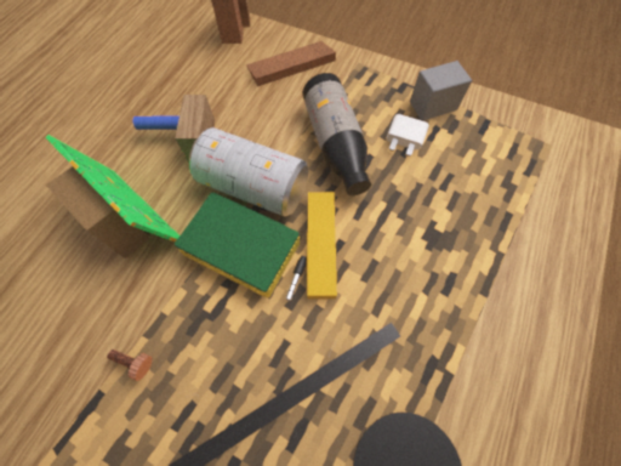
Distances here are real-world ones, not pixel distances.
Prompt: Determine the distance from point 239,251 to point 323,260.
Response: Around 0.089 meters

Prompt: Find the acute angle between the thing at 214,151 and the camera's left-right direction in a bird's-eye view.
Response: Around 24°

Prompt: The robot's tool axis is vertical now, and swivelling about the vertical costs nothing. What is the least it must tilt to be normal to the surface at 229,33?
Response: Around 90°

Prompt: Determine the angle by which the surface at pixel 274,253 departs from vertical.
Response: Around 90°

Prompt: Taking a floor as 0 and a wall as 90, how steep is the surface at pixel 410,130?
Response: Around 0°

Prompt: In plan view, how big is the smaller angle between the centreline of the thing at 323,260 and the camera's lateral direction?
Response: Around 90°

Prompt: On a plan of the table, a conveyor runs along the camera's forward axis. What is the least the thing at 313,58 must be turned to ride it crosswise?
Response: Around 25°

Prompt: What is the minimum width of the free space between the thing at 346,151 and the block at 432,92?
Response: Around 0.093 meters

